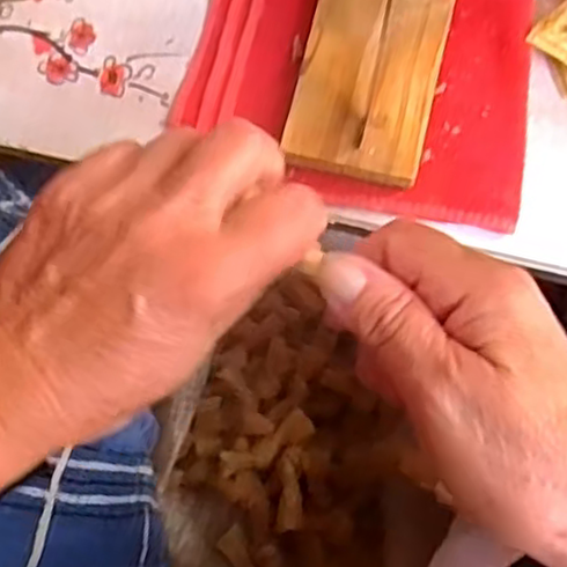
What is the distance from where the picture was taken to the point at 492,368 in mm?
224

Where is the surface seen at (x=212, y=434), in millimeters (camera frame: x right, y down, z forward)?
(-52, 111, 600)

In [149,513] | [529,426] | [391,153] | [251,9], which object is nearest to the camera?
[529,426]

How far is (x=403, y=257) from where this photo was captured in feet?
0.845

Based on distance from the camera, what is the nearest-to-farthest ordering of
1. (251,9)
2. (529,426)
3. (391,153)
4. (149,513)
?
(529,426), (391,153), (251,9), (149,513)

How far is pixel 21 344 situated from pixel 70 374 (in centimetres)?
1.8

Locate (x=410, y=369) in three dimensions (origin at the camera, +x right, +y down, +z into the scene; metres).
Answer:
(0.037, 0.025, 0.234)

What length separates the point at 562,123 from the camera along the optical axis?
364mm

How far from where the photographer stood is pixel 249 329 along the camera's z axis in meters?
0.651

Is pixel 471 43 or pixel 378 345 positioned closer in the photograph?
pixel 378 345

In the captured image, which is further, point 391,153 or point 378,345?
point 391,153

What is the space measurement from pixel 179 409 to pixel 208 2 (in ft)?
0.815

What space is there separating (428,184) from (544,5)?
11.0cm

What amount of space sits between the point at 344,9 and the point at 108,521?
0.907 ft

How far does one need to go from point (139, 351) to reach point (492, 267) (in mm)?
111

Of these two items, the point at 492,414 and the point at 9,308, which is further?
the point at 9,308

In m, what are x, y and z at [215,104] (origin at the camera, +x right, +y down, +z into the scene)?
(-0.031, -0.082, 0.369)

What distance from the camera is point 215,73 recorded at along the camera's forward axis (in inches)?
14.68

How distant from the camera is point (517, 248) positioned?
1.153 feet

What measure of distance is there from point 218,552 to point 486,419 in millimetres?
393

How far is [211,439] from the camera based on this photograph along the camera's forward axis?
59.9 centimetres

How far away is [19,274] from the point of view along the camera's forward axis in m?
0.263

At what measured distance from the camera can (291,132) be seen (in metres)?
0.348
